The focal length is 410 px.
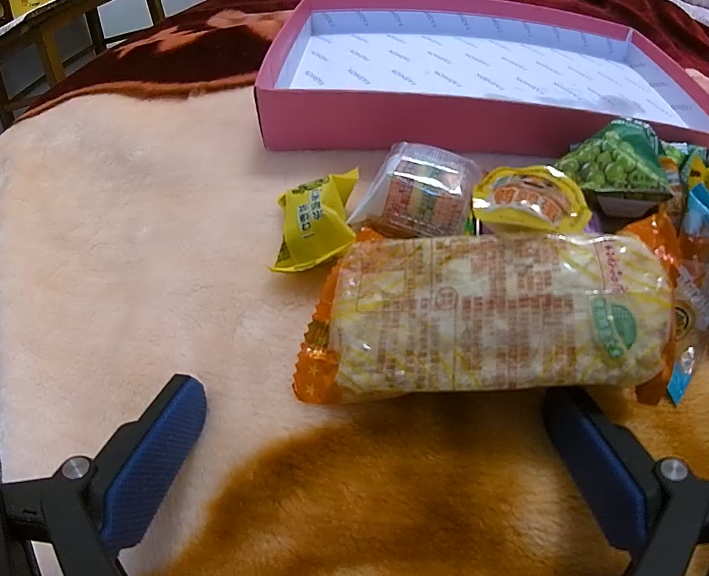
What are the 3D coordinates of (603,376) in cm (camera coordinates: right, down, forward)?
(5.8, 2.2, 8.2)

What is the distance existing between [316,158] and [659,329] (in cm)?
14.8

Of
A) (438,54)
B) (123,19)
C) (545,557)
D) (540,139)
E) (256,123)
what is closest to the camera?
(545,557)

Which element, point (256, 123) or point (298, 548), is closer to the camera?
point (298, 548)

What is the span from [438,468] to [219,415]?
0.061 metres

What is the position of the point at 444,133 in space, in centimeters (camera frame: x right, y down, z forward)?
(3.8, -6.7, 16.4)

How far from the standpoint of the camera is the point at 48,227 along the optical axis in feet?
0.552

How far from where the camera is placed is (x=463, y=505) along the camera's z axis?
9.0cm

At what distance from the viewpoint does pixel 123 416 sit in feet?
0.352

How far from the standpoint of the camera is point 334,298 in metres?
0.106

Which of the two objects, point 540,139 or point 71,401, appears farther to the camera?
point 540,139

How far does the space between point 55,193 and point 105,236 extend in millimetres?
74

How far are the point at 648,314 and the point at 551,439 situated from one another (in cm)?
4.2

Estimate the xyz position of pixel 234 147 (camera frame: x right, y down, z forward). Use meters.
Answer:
(-0.059, -0.067, 0.184)

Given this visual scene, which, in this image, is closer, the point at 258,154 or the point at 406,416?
the point at 406,416

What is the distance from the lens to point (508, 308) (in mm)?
90

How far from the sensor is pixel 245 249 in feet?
0.474

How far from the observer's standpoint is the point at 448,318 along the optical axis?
93 millimetres

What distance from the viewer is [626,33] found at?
9.42 inches

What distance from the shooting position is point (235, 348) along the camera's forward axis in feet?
0.394

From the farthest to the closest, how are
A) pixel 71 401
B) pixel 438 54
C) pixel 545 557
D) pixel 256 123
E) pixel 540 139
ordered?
pixel 438 54 > pixel 256 123 > pixel 540 139 > pixel 71 401 > pixel 545 557

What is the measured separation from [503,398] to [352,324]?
0.158ft

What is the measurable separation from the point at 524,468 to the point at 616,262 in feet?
0.191
